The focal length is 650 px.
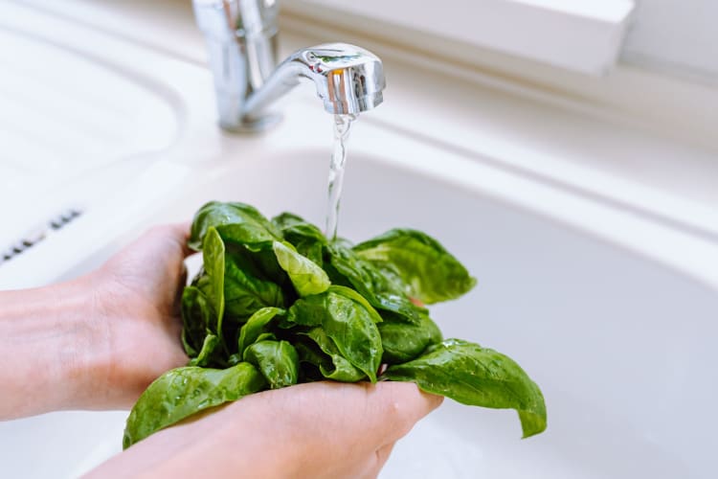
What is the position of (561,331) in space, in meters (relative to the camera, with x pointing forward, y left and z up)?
(0.65, -0.20, -0.09)

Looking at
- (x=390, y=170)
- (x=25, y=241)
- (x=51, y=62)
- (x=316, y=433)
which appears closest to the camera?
(x=316, y=433)

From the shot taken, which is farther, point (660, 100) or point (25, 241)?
point (660, 100)

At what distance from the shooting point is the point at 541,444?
2.14 ft

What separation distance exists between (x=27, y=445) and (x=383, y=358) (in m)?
0.33

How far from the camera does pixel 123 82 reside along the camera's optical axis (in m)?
0.80

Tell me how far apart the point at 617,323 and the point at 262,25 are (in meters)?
0.44

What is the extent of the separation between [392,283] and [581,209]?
0.73 ft

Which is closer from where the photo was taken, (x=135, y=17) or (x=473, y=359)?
(x=473, y=359)

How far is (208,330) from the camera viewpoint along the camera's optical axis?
45 centimetres

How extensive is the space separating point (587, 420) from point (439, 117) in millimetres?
354

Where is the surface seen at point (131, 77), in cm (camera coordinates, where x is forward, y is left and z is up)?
(80, 28, 20)

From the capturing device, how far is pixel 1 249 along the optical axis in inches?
22.6

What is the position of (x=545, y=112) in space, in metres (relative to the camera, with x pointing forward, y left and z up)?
(0.74, -0.21, 0.14)

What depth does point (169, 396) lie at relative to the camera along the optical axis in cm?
38

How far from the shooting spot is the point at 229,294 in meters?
0.45

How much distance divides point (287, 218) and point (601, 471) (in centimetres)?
39

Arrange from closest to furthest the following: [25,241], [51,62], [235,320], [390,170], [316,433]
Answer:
[316,433] < [235,320] < [25,241] < [390,170] < [51,62]

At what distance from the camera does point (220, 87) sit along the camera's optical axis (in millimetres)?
674

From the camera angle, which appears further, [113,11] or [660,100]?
[113,11]

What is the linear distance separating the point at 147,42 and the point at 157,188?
32 centimetres

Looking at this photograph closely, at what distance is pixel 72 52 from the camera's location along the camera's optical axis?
0.85m

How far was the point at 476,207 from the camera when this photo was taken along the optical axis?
651mm
